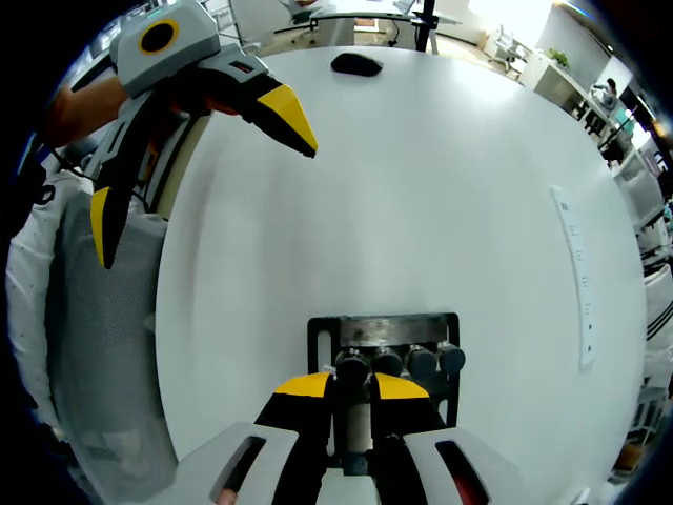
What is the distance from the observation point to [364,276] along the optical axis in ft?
0.670

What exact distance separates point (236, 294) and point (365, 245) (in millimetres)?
136

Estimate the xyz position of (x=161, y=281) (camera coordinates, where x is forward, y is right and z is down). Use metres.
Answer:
(0.205, -0.227, 0.014)

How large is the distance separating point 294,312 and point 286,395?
0.121 meters

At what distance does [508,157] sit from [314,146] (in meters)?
0.325

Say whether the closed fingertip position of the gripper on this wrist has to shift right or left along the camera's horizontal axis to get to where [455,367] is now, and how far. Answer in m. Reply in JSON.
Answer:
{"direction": "right", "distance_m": 0.067}

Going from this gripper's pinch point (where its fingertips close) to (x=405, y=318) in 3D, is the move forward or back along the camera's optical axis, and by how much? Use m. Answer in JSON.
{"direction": "forward", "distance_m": 0.027}

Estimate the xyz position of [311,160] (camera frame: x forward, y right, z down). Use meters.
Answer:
(0.238, -0.040, -0.129)

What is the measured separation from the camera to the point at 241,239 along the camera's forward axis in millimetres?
215

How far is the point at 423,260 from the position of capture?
207 millimetres

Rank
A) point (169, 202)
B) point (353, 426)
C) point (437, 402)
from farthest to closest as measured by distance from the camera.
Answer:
point (169, 202), point (437, 402), point (353, 426)

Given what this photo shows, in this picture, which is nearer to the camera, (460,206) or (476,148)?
(460,206)

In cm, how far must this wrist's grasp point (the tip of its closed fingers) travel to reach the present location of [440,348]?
6.3

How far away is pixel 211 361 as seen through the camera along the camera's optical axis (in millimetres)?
184

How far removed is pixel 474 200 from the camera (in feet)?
0.737

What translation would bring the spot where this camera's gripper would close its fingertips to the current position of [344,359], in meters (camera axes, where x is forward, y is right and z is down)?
(0.001, -0.005, -0.008)

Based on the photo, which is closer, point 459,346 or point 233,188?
point 459,346

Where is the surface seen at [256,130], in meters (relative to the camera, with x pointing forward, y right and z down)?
(0.257, -0.129, -0.200)

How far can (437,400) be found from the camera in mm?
169

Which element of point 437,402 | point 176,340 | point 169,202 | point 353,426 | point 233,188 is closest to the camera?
point 353,426

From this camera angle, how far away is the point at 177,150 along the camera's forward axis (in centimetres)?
112.9

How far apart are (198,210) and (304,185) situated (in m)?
0.139

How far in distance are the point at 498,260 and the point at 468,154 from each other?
0.153 metres

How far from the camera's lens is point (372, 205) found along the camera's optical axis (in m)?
0.222

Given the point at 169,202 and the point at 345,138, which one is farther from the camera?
the point at 169,202

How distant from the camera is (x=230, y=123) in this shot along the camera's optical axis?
0.267m

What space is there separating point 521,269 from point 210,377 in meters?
0.362
